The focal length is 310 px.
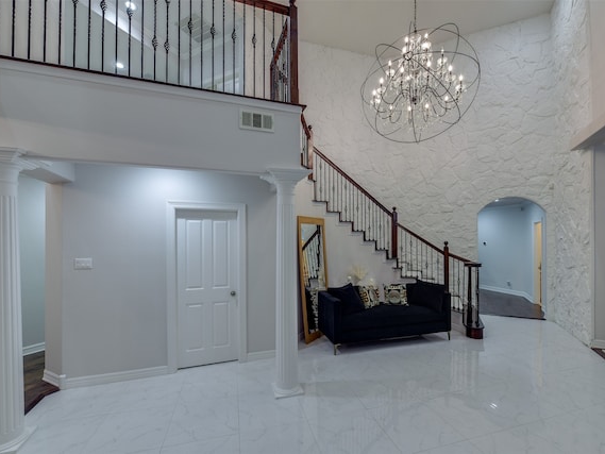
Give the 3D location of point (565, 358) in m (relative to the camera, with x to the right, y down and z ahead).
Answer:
(3.44, 1.72, 3.96)

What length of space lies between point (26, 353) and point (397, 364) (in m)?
4.89

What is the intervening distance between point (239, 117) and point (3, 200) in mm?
1952

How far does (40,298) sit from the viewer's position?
4379mm

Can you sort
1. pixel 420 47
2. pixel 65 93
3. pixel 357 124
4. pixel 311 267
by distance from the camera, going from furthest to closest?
pixel 357 124 > pixel 311 267 > pixel 420 47 > pixel 65 93

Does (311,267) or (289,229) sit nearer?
(289,229)

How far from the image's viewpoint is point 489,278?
932 cm

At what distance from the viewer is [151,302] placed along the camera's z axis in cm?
364

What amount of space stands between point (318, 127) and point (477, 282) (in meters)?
4.42

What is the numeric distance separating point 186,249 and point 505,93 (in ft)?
22.7

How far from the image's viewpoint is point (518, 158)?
619cm

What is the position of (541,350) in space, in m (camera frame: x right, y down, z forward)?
(3.38, 1.74, 4.28)

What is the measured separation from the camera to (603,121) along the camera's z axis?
141 inches

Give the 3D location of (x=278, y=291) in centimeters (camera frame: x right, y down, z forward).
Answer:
(-25, 67, 316)

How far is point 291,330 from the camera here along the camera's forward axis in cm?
316

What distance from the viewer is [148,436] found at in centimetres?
256

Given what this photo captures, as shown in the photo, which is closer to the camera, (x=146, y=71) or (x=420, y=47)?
(x=420, y=47)

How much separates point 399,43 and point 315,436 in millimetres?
7510

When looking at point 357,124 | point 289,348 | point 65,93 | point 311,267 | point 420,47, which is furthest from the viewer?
point 357,124

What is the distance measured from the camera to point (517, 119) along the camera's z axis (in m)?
6.23

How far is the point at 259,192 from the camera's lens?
4.07 m

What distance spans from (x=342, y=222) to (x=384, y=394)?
9.38 ft

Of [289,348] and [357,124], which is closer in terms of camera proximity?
[289,348]
